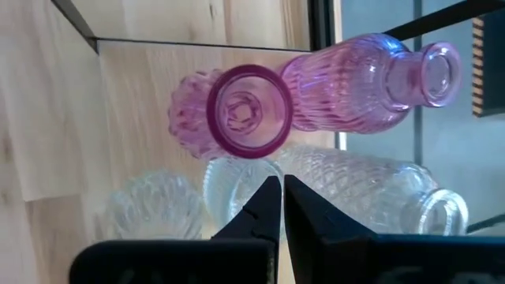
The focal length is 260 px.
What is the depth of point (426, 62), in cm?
11.6
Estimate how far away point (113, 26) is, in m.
0.213
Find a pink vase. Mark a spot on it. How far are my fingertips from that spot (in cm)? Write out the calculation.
Where the fingertips would meet: at (281, 185), depth ~ 10.9 cm
Pink vase: at (360, 82), depth ~ 14.0 cm
Ahead = object depth - fingertip depth = 14.0 - 10.9 = 3.1 cm
Right of the fingertips ~ 4.6 cm
Down from the fingertips ~ -5.1 cm
Total distance = sqrt(ahead**2 + right**2 + down**2) = sqrt(3.1**2 + 4.6**2 + (-5.1)**2) = 7.5 cm
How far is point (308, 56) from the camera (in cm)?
18.9
